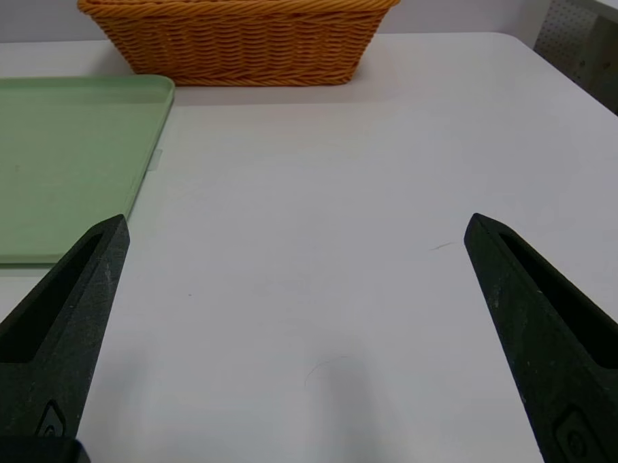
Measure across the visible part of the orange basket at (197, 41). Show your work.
Real size ≈ 24.1 cm
Edges: (113, 42), (369, 42)
Size in pixels = 369 - 113 = 256 px
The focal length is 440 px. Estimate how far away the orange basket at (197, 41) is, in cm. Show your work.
Distance from the camera = focal length · real size / size in pixels = 440 · 24.1 / 256 = 41.4 cm
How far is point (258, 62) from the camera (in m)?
0.429
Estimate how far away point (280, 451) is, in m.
0.182
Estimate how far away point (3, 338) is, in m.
0.077
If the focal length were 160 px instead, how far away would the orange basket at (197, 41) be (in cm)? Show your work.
Distance from the camera = focal length · real size / size in pixels = 160 · 24.1 / 256 = 15.1 cm
